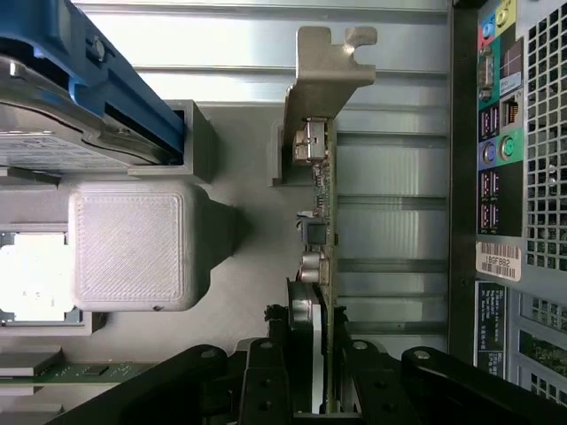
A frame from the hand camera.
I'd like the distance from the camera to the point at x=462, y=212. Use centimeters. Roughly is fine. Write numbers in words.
twenty centimetres

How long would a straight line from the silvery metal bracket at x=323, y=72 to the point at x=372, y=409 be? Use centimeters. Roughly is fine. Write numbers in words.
nine centimetres

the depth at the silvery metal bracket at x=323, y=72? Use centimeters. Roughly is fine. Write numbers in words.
ten centimetres

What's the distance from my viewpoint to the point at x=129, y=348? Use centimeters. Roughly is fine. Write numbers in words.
twenty-two centimetres

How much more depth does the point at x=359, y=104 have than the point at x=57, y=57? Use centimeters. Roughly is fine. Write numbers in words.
fifteen centimetres

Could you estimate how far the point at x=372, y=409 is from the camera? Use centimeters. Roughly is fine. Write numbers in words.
seven centimetres

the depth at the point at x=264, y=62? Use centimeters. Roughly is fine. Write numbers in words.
twenty-two centimetres

